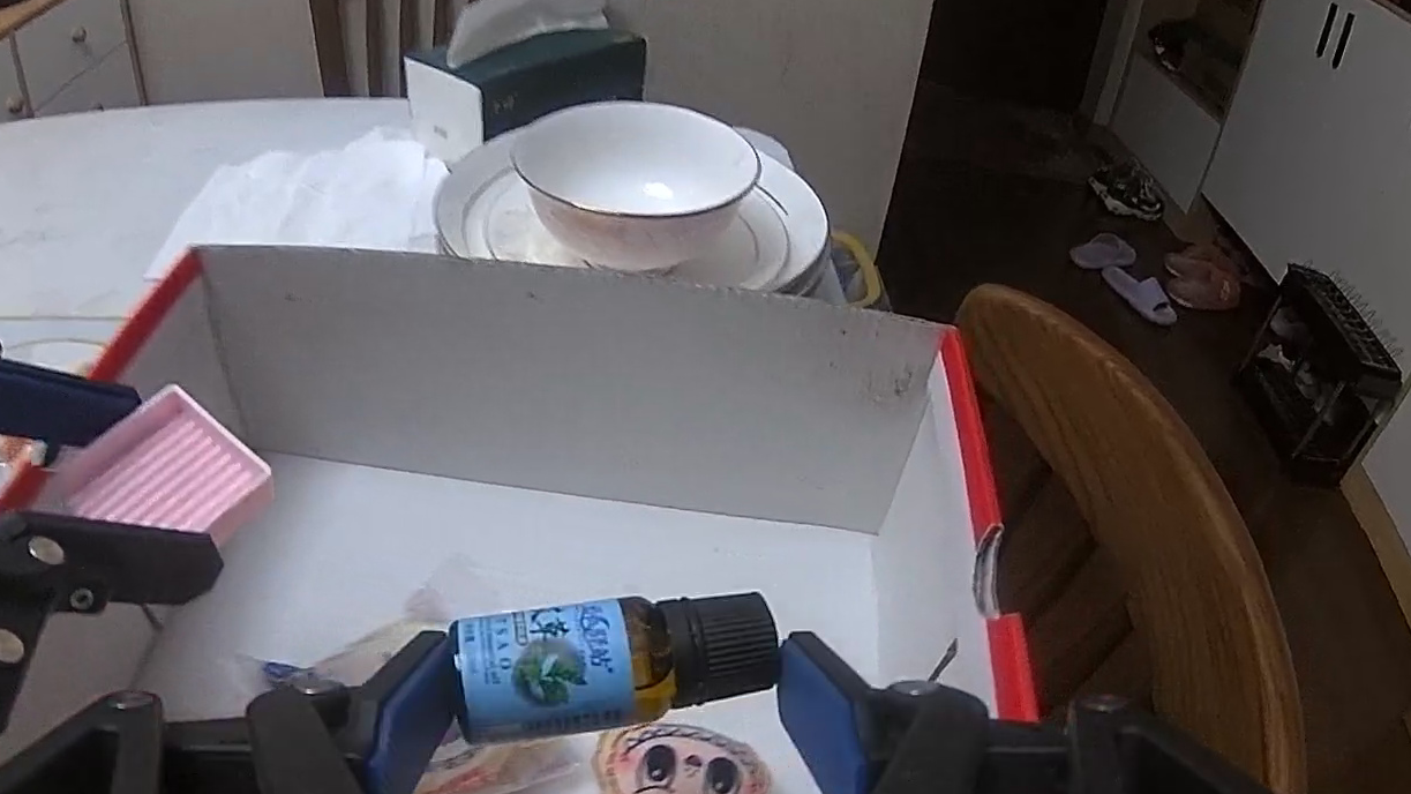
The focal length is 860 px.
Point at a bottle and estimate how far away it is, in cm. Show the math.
Location: (585, 667)
Edges: (608, 600), (623, 725)
Size in pixels = sqrt((623 - 608)^2 + (725 - 600)^2) = 126 px
True size: about 2.1 cm
Distance = focal length * true size / size in pixels = 860 * 2.1 / 126 = 14.3 cm
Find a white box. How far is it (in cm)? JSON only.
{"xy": [572, 433], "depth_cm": 32.8}
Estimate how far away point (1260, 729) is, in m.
0.25
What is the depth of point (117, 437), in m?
0.19
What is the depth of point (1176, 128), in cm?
212.0
